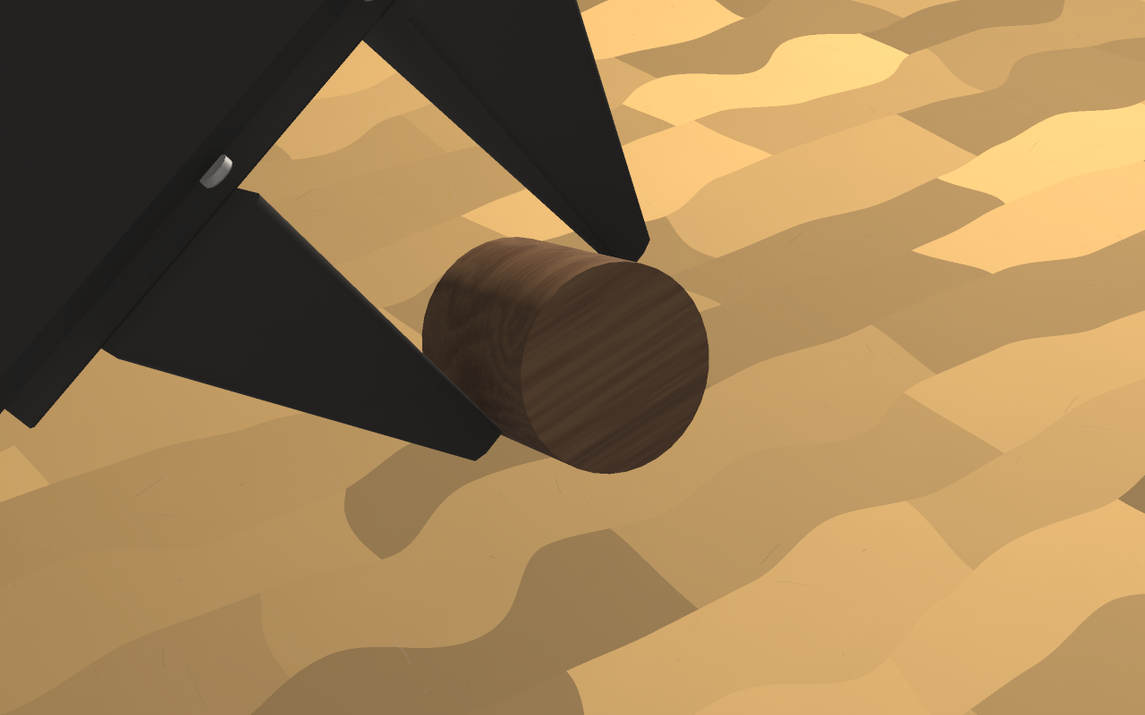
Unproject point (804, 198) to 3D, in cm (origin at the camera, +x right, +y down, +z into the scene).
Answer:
(13.3, -9.1, 108.7)

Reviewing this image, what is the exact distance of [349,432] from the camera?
0.887 meters

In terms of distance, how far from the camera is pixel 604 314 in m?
0.277

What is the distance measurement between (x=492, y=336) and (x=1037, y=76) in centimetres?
101.9

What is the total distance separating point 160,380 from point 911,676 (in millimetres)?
388

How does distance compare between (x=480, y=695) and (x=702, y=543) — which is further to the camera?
(x=702, y=543)

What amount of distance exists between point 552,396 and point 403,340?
0.90 inches

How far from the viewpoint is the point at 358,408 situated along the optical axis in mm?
272

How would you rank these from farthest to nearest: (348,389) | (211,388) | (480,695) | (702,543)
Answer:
(211,388) > (702,543) > (480,695) > (348,389)

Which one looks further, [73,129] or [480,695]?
[480,695]

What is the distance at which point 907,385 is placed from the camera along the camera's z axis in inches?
36.65

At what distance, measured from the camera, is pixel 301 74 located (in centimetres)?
26.4

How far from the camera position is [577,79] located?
0.279 meters

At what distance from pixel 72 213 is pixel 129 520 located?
605 millimetres

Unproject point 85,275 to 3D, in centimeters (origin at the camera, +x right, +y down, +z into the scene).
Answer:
(-6.3, -1.1, 24.6)

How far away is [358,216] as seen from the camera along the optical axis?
1057 mm

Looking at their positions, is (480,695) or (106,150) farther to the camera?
(480,695)

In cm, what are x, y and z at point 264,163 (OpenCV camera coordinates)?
(-17.9, -11.3, 110.7)

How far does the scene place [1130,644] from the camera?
0.777m

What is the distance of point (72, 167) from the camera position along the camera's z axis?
243 millimetres

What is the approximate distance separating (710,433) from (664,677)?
16.9 cm

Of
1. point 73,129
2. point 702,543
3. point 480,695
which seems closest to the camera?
point 73,129

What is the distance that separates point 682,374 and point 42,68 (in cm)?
10.2
